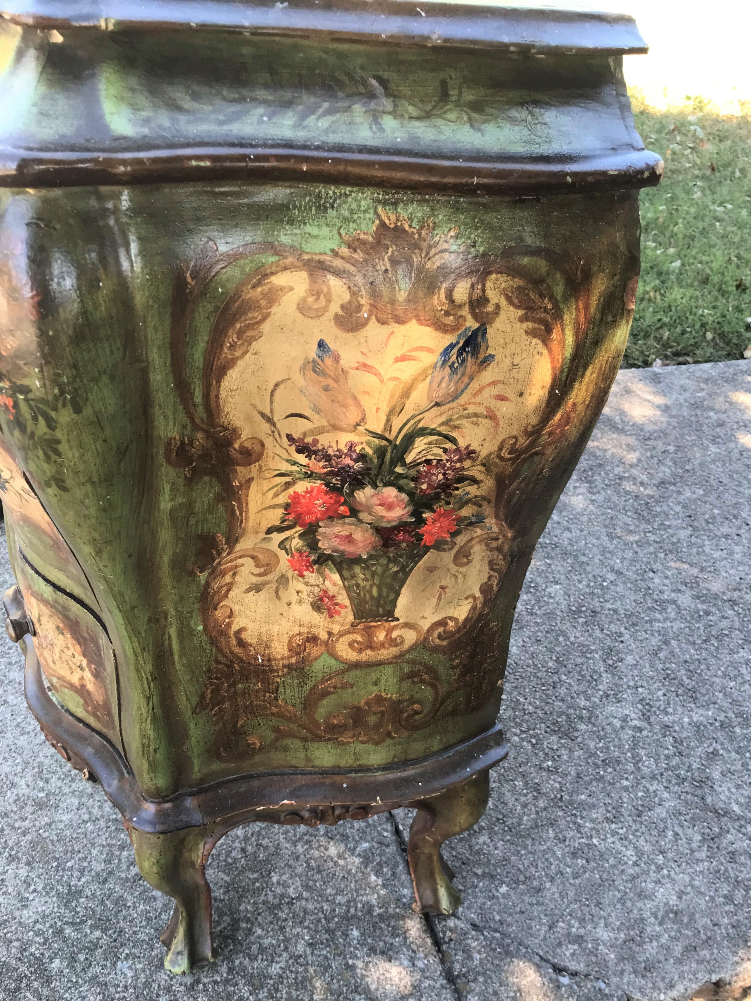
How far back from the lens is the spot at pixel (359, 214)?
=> I'd estimate 84.6cm.
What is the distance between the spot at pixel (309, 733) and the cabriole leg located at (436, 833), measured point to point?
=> The distance is about 21.0cm.
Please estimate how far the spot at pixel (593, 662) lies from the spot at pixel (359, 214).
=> Around 95.5cm, point to point.
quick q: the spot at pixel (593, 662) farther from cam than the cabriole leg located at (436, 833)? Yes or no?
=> Yes
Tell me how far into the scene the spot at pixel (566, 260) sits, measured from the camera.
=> The depth is 88.8cm.
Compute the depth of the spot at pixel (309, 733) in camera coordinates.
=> About 109.0cm from the camera.
